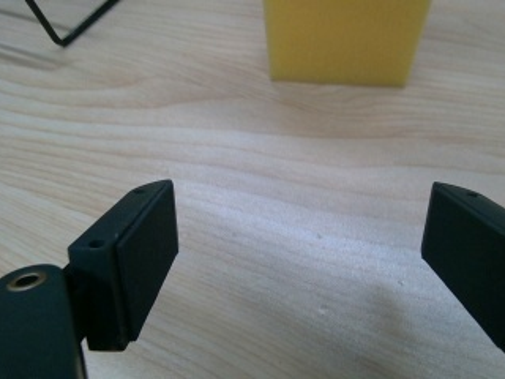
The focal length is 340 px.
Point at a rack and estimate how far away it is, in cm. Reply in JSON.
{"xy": [63, 41], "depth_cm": 21.1}
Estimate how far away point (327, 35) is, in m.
0.153
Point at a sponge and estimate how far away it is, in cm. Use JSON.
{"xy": [344, 40], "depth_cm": 15.4}
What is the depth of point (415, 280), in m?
0.124
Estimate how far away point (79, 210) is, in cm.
15.1
